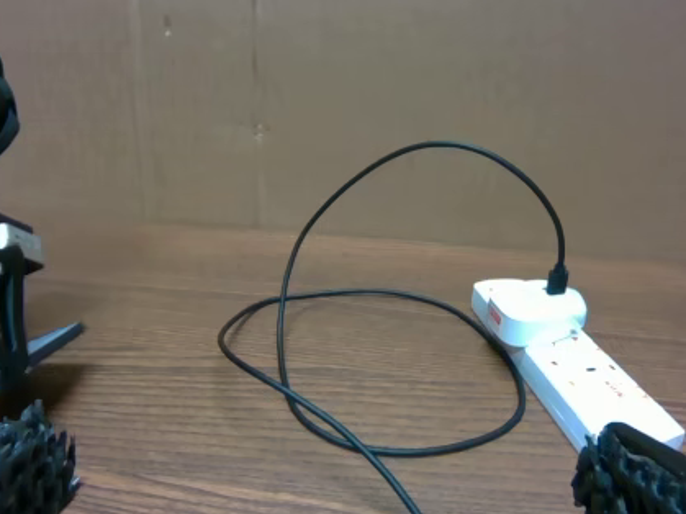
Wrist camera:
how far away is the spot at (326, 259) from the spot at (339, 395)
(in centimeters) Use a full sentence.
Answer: The segment joining the spot at (339, 395) and the spot at (326, 259) has a length of 21.7 cm.
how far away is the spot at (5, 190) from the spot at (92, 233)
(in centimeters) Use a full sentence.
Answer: The segment joining the spot at (92, 233) and the spot at (5, 190) has a length of 15.8 cm.
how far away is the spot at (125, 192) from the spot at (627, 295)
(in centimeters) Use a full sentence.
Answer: The segment joining the spot at (627, 295) and the spot at (125, 192) has a length of 57.6 cm.
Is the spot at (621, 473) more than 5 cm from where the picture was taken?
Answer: yes
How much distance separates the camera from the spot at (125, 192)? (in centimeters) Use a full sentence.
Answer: The spot at (125, 192) lies at roughly 65.1 cm from the camera.
